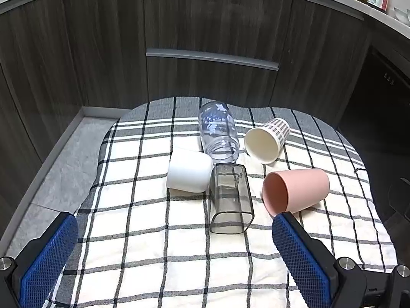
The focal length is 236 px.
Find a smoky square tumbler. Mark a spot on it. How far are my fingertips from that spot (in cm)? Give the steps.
Where the fingertips would meet: pixel (174, 207), depth ≈ 13.1 cm
Smoky square tumbler: pixel (231, 197), depth ≈ 31.2 cm
Forward = object depth - fingertip depth = 31.2 - 13.1 = 18.1 cm
Right of the fingertips ≈ 7.7 cm
Down from the fingertips ≈ 3.6 cm
Straight-line distance = √(forward² + right² + down²) = √(18.1² + 7.7² + 3.6²) = 20.0 cm
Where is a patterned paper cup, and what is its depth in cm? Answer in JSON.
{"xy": [266, 139], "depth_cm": 40.7}
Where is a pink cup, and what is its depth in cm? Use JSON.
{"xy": [297, 189], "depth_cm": 31.1}
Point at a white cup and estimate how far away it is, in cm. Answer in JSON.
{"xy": [189, 170], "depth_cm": 34.8}
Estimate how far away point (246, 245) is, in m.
0.317
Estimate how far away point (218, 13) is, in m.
0.819
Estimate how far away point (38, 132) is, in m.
0.872
